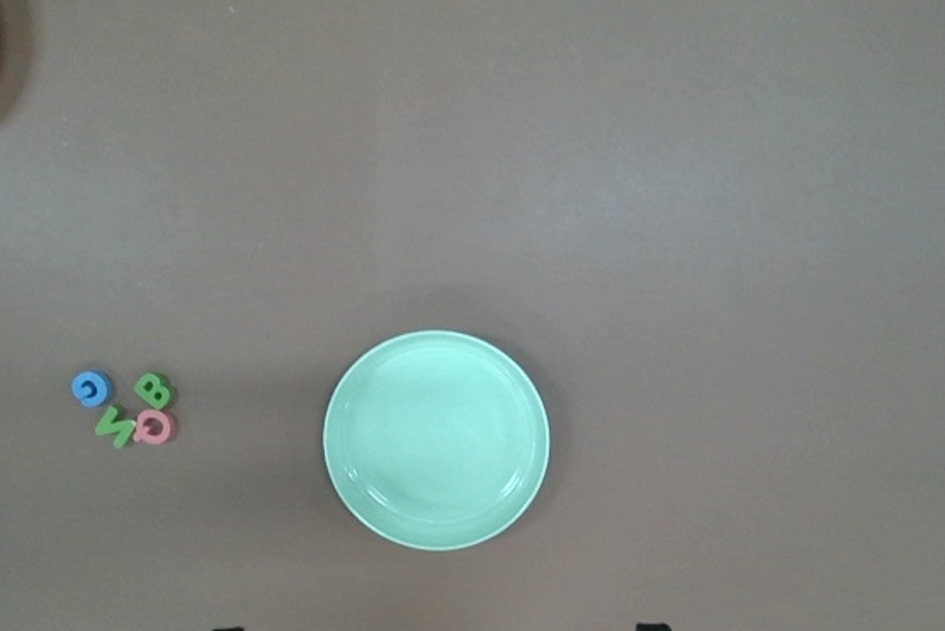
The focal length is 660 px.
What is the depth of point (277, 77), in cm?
54.9
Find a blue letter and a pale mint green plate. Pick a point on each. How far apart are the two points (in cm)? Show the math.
Blue letter: pixel (90, 390), depth ~ 59.3 cm
Pale mint green plate: pixel (435, 439), depth ~ 59.7 cm
Gap across the image ~ 31.7 cm
Depth gap = 59.7 - 59.3 = 0.4 cm
Straight-line distance = sqrt(gap across the image**2 + depth gap**2) = sqrt(31.7**2 + 0.4**2) = 31.7 cm
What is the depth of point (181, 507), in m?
0.618
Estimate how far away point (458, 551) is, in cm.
62.0
